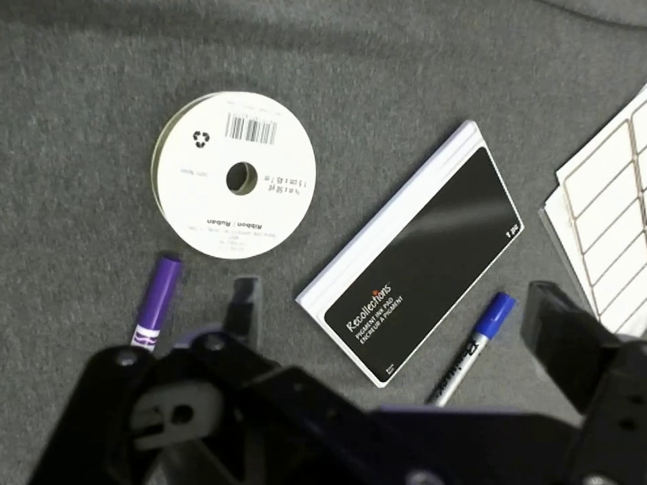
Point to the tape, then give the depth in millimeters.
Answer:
[237,215], 304 millimeters

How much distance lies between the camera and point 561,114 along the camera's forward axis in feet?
1.52

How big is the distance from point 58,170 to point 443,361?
368 millimetres

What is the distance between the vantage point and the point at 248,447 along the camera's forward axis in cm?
9.7

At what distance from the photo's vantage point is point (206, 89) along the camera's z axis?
29.4 centimetres

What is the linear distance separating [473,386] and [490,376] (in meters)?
0.02

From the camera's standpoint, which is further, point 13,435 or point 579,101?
point 579,101

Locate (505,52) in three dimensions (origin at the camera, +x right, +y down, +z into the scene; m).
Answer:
(0.146, -0.153, 0.405)

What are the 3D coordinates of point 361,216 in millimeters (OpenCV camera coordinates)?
(29, -20, 380)

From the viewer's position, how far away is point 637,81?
50.9 cm

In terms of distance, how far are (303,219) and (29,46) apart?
0.19 meters

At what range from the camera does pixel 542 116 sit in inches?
17.74

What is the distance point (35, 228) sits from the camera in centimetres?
26.8

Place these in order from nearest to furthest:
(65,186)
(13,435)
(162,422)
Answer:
(162,422)
(65,186)
(13,435)

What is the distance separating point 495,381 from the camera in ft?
1.73

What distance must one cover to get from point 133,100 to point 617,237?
53.6 cm

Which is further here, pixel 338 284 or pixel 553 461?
pixel 338 284

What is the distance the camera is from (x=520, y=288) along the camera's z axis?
0.51 metres
